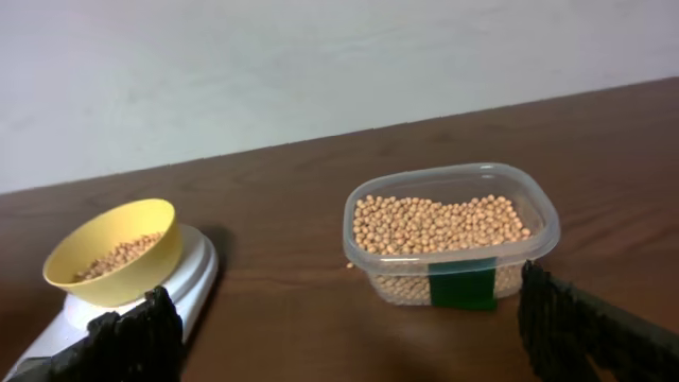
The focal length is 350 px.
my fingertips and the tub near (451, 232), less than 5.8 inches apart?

Nope.

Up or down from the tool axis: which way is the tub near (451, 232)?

Down.

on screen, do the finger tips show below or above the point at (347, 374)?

Above.

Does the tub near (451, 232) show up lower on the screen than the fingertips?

Nope.

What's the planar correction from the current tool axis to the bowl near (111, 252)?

9.6 inches left / 5.6 inches down.

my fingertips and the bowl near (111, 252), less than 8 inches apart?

Nope.

